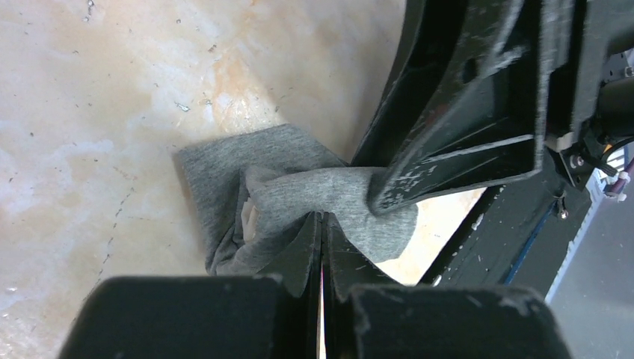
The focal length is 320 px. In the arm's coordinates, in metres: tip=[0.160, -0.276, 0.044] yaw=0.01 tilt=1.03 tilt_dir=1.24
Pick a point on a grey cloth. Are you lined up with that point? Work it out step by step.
Grey cloth: at (269, 167)
Going straight down, the gripper lands at: (294, 218)
Gap right in the picture ≈ -0.017 m
Gap up in the picture ≈ 0.026 m
Picture right, in the arm's axes = (cos(yaw), sin(yaw)) = (cos(0.01), sin(0.01)) = (1.000, 0.010)
Picture up, in the arm's axes = (-sin(yaw), cos(yaw)) = (-0.010, 1.000)
Move = gap right * picture right + gap up * picture up = -0.017 * (1.000, 0.010) + 0.026 * (-0.010, 1.000) = (-0.017, 0.026) m
Target = tip + move = (0.160, -0.276) + (-0.017, 0.026) = (0.143, -0.250) m
Length of the move = sqrt((-0.017)^2 + 0.026^2) = 0.031 m
Lined up (within 0.02 m)? 0.031 >= 0.02, so no
